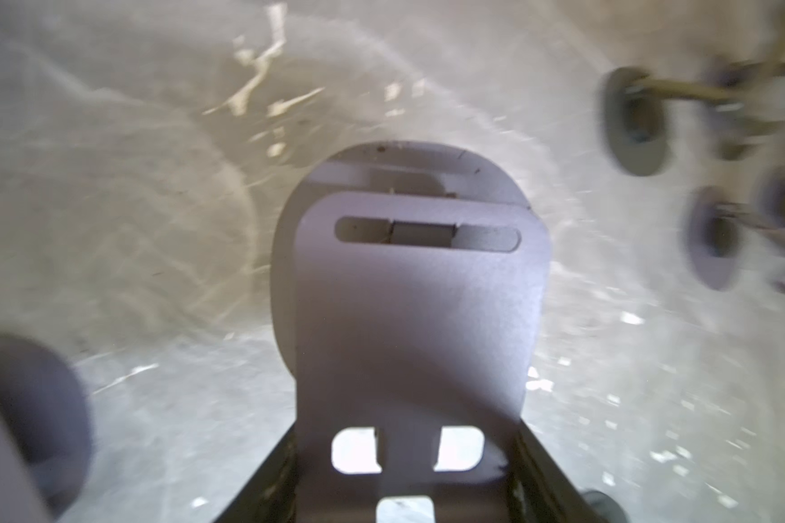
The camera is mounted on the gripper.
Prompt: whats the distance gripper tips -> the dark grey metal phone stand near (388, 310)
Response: About 4.8 centimeters

